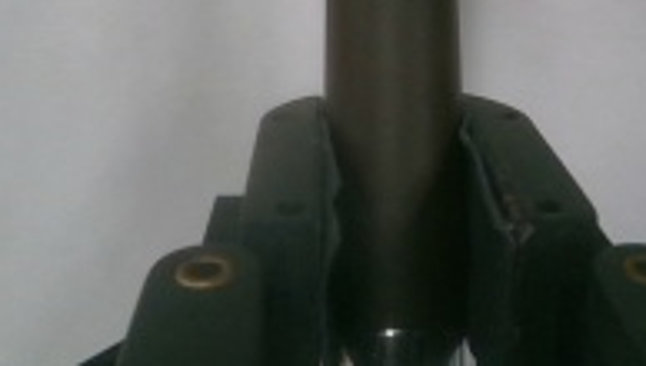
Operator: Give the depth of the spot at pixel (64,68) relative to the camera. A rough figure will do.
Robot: 15 cm
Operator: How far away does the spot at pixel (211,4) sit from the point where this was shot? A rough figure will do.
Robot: 16 cm
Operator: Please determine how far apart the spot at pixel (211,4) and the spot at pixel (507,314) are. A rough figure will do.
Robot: 10 cm
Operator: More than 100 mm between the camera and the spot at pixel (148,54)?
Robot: Yes
